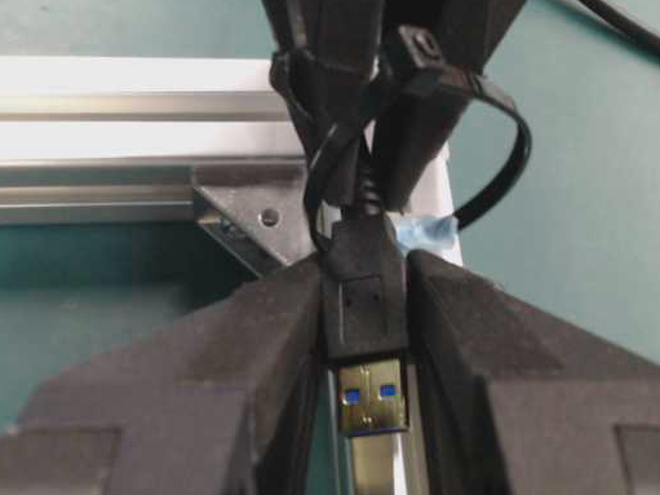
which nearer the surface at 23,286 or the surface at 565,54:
the surface at 23,286
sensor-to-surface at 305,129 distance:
13.8 centimetres
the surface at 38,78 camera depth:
18.8 centimetres
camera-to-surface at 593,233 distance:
22.3 centimetres
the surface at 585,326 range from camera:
11.7 centimetres
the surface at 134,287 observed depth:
20.1 centimetres
